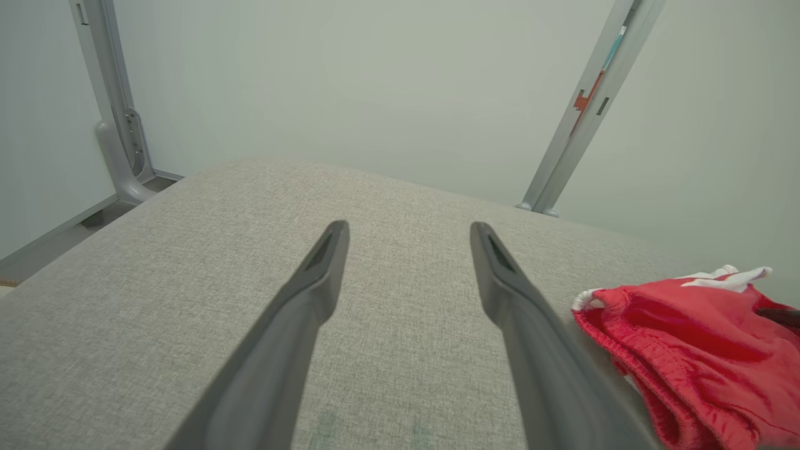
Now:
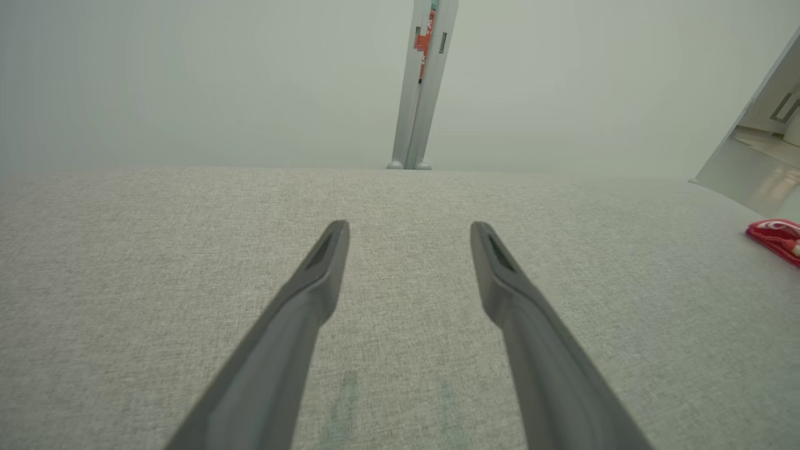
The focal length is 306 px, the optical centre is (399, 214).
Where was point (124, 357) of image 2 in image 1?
[385, 301]
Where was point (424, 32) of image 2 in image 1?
[586, 95]
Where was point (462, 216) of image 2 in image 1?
[615, 271]
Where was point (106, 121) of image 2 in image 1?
[309, 124]
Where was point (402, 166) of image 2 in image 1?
[530, 208]
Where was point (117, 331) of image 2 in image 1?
[377, 283]
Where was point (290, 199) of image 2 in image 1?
[469, 220]
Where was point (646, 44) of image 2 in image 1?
out of view
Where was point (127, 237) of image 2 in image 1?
[368, 221]
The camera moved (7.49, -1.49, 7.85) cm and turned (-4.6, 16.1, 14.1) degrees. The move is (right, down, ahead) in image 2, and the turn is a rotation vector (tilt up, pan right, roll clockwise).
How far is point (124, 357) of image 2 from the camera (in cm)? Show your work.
In image 1: (385, 301)
Lens distortion: too large to triangulate
Depth ≈ 14.1 cm
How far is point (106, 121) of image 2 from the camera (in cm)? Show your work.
In image 1: (309, 124)
Lens distortion: too large to triangulate
Depth ≈ 50.6 cm
